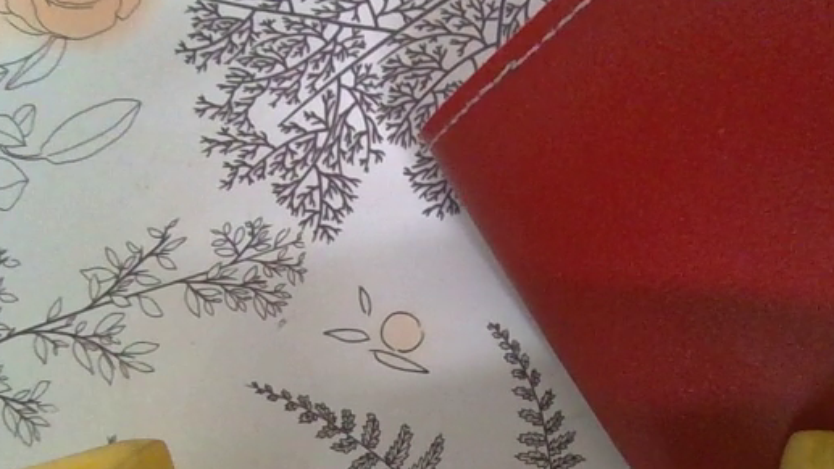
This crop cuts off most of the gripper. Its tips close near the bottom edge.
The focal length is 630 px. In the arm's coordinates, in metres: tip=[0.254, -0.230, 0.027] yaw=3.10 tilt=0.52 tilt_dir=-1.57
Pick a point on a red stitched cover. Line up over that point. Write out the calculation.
Red stitched cover: at (696, 170)
Spot straight below the gripper: (486, 439)
Error right in the picture ≈ 0.030 m
Error up in the picture ≈ 0.043 m
Picture right, in the arm's axes = (cos(yaw), sin(yaw)) = (cos(3.10), sin(3.10)) = (-0.999, 0.042)
Picture up, in the arm's axes = (-sin(yaw), cos(yaw)) = (-0.042, -0.999)
Move = error right × picture right + error up × picture up = 0.030 × (-0.999, 0.042) + 0.043 × (-0.042, -0.999) = (-0.032, -0.042) m
New position = tip + move = (0.254, -0.230) + (-0.032, -0.042) = (0.222, -0.272) m
Length of the move = √((-0.032)² + (-0.042)²) = 0.053 m
Lined up already (within 0.02 m)? 0.053 ≥ 0.02, so no
